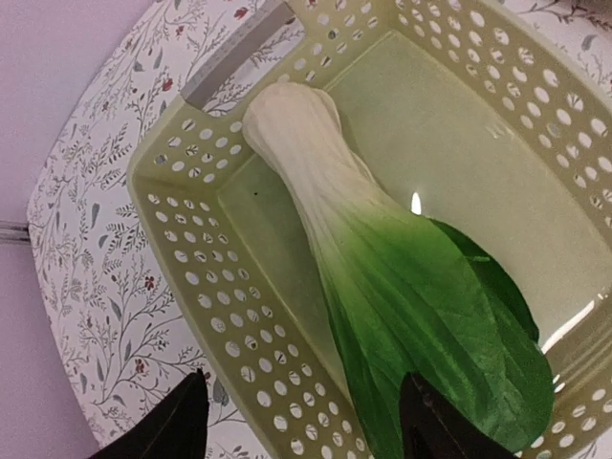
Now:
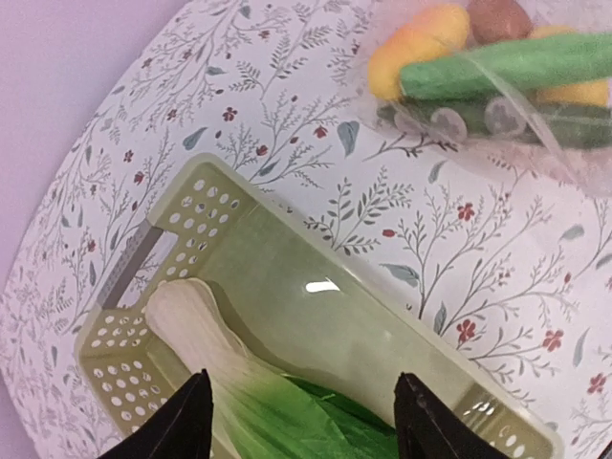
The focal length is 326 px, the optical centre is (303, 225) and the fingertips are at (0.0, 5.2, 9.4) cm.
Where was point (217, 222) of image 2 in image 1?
[350, 36]
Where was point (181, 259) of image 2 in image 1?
[299, 67]
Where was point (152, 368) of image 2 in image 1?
[221, 216]
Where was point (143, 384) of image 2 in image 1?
[209, 229]
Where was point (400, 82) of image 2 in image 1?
out of view
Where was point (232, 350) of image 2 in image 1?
[358, 172]
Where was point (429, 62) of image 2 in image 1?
out of view
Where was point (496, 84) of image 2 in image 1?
out of view
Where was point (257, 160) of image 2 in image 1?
out of view
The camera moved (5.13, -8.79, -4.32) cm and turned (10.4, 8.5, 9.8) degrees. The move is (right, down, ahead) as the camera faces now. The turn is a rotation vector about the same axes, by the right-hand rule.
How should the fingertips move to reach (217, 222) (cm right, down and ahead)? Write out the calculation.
Same point in image 1: (350, 36)
Lens distortion: too large to triangulate
Depth ≈ 25.4 cm
Right of the camera = (x − centre x) × depth / focal length = (217 − 303) × 25.4 / 326 = -6.7 cm
Down from the camera = (y − centre y) × depth / focal length = (222 − 225) × 25.4 / 326 = -0.2 cm
From the fingertips = (right, down, depth) − fingertips = (-6.7, -0.2, 25.4) − (0.0, 5.2, 9.4) = (-6.7, -5.4, 16.0) cm
Would the fingertips close on that exact spot? no
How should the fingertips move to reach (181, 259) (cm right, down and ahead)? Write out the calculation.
Same point in image 1: (299, 67)
Lens distortion: too large to triangulate
Depth ≈ 24.8 cm
Right of the camera ≈ -9.8 cm
Down from the camera ≈ 2.8 cm
From the fingertips = (right, down, depth) − fingertips = (-9.8, 2.8, 24.8) − (0.0, 5.2, 9.4) = (-9.8, -2.4, 15.4) cm
Would the fingertips close on that exact spot? no
